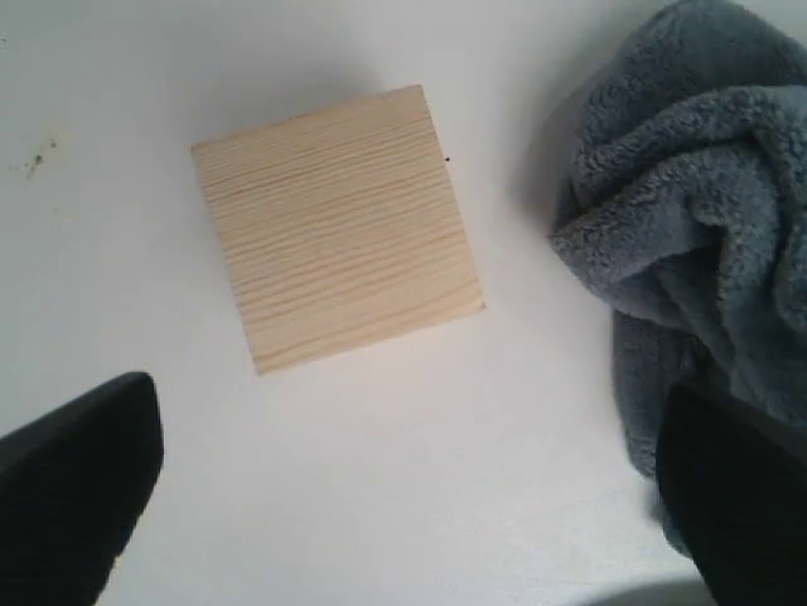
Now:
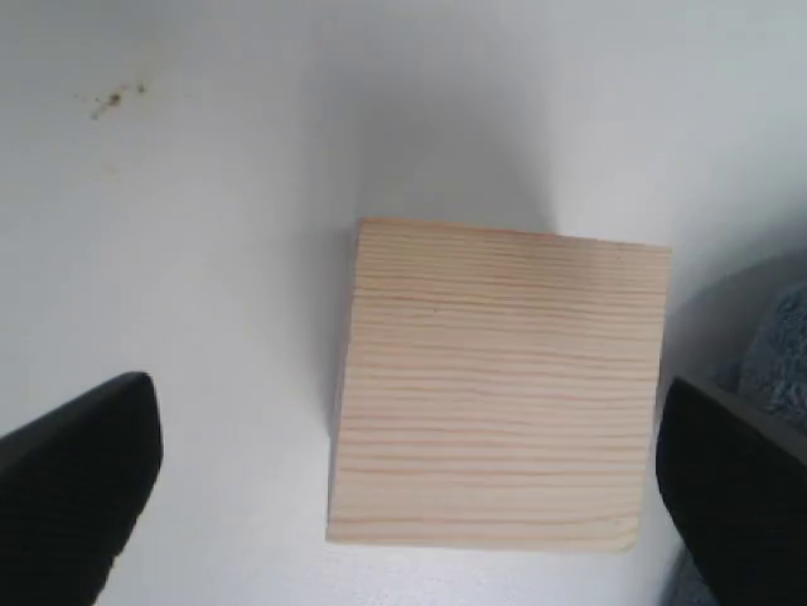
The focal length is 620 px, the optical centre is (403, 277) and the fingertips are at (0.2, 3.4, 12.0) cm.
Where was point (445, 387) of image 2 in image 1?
[297, 241]
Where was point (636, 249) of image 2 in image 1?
[396, 93]
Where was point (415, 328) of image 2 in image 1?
[259, 208]
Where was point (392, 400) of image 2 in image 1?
[263, 264]
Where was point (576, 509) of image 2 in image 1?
[426, 292]
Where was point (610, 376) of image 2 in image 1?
[414, 190]
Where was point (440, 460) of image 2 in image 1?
[313, 293]
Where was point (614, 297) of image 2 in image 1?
[394, 133]
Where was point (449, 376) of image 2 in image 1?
[297, 233]
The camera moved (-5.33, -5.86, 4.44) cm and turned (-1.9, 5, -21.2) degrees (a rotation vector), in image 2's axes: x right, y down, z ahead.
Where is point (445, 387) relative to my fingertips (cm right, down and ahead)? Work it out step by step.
Match in image 1: (297, 241)
Lens distortion: small
Corrected for the turn = (297, 241) rotated by (1.9, -5, 21.2) degrees = (266, 173)
Shift in y = 173 - 387 = -214 px
Pixels from centre = 173 - 277 = -104 px
Depth = (focal length × move down - pixels from centre × move ahead) / shift = (620 × (-5.86) - (-104) × 4.44) / (-214) = (-3633.2 - (-461.76)) / (-214) = -3171.44 / (-214) = 14.8 cm
Right of the camera = (x - centre x) × depth / focal length = (445 - 403) × 14.8 / 620 = 1.0 cm
Down from the camera = (y - centre y) × depth / focal length = (387 - 277) × 14.8 / 620 = 2.6 cm
Offset = (right, down, depth) - fingertips = (1.0, 2.6, 14.8) - (0.2, 3.4, 12.0) = (0.8, -0.8, 2.8) cm
Between the fingers? no
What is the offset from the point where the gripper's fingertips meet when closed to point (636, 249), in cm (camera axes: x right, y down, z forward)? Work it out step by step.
Match in image 1: (396, 93)
Lens distortion: small
Corrected for the turn = (396, 93) rotated by (1.9, -5, 21.2) degrees = (414, 71)
Shift in x = 414 - 636 = -222 px
Pixels from centre = 414 - 403 = 11 px
Depth = (focal length × move right - pixels from centre × move ahead) / shift = (620 × (-5.33) - 11 × 4.44) / (-222) = (-3304.6 - 48.84) / (-222) = -3353.44 / (-222) = 15.1 cm
Right of the camera = (x - centre x) × depth / focal length = (636 - 403) × 15.1 / 620 = 5.7 cm
Down from the camera = (y - centre y) × depth / focal length = (249 - 277) × 15.1 / 620 = -0.7 cm
Offset = (right, down, depth) - fingertips = (5.7, -0.7, 15.1) - (0.2, 3.4, 12.0) = (5.5, -4.1, 3.1) cm
Between the fingers? no
